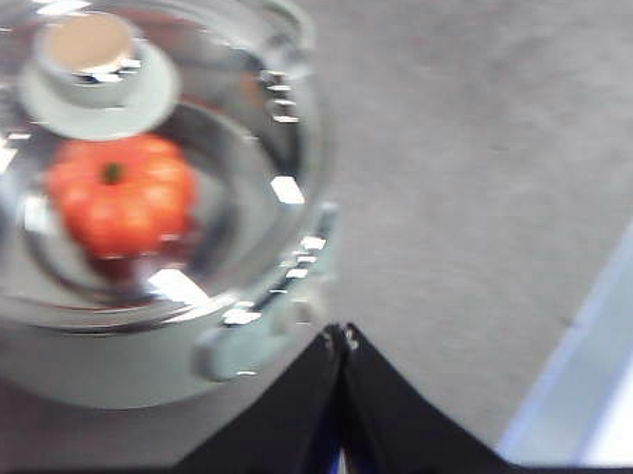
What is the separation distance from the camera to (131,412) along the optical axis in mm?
418

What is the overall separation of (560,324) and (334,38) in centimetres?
32.4

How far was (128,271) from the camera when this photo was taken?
1.261ft

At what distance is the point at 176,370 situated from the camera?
0.34m

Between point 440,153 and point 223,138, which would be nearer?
point 223,138

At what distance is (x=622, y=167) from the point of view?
1.794 ft

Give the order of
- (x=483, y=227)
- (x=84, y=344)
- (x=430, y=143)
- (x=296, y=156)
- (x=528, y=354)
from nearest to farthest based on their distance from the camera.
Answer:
(x=84, y=344), (x=296, y=156), (x=528, y=354), (x=483, y=227), (x=430, y=143)

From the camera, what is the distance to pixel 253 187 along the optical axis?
0.46 m

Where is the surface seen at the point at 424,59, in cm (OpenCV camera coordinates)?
(10.1, -16.7, 59.0)

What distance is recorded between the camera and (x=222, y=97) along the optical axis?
0.44 metres

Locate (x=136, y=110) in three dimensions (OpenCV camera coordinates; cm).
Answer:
(-8.9, -6.3, 31.8)

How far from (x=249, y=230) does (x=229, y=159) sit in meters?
0.06

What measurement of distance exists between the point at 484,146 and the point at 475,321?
0.545 feet

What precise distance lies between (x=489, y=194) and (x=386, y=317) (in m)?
0.14

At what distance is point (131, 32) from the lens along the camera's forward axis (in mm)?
308

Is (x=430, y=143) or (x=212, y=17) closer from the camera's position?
(x=212, y=17)

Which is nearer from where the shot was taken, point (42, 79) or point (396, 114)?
point (42, 79)

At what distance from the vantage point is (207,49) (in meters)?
0.42

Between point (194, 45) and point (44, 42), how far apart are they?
131 mm

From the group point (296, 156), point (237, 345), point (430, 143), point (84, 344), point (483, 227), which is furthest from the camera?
point (430, 143)

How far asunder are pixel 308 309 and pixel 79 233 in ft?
0.45

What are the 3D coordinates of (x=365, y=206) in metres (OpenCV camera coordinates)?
(0.039, -0.024, 0.502)

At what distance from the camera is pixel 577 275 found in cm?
48.7
